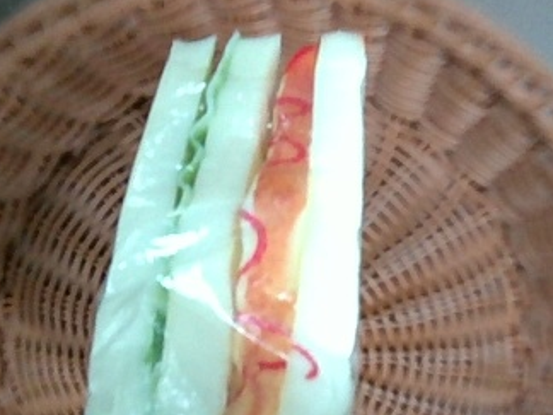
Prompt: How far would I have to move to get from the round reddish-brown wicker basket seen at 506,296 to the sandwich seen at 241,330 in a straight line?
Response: 18 cm

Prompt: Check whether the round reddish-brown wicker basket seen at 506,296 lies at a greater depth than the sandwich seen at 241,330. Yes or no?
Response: yes

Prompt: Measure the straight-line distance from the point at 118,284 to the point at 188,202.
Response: 2 cm

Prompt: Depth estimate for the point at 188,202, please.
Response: 12 cm

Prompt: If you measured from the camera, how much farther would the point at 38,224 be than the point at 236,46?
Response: 13 cm

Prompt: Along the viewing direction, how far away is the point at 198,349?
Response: 11 cm

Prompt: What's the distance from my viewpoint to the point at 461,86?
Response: 22 cm

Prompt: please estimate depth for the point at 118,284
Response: 12 cm

